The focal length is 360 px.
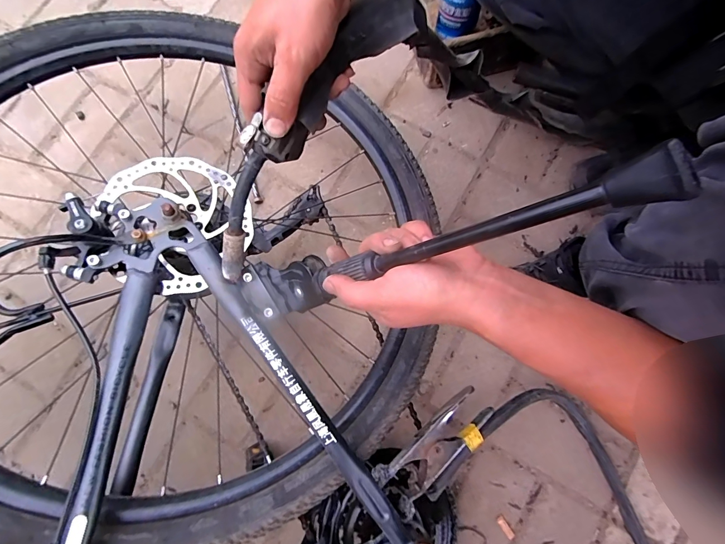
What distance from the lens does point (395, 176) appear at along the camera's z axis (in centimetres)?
49.6

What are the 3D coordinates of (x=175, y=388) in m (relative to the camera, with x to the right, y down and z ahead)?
(-0.288, 0.179, 0.556)

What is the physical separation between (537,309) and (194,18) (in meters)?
0.537

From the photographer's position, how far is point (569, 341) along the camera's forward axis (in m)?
0.246

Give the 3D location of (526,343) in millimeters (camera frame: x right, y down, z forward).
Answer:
(113, 49, 250)

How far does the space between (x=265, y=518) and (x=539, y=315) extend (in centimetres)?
31.6

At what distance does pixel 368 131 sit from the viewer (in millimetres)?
500

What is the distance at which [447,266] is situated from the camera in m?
0.255

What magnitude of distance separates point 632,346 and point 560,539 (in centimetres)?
41.4

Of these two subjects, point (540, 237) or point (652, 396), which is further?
point (540, 237)

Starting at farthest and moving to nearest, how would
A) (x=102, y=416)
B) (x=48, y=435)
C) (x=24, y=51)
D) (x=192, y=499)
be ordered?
(x=48, y=435)
(x=24, y=51)
(x=192, y=499)
(x=102, y=416)

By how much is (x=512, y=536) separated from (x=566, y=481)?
0.350ft

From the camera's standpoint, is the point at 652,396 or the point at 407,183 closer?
the point at 652,396

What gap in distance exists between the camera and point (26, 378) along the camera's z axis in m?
0.560

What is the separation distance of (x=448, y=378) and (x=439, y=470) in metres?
0.160

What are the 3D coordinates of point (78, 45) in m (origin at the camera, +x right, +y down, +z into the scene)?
(-0.341, -0.272, 0.433)

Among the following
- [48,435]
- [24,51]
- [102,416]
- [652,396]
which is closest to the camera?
[652,396]

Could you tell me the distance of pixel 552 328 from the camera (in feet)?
0.809

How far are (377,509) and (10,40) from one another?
64.5 centimetres

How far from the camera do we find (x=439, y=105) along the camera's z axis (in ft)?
2.072

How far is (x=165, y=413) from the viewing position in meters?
0.549

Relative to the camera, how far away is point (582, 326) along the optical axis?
249mm
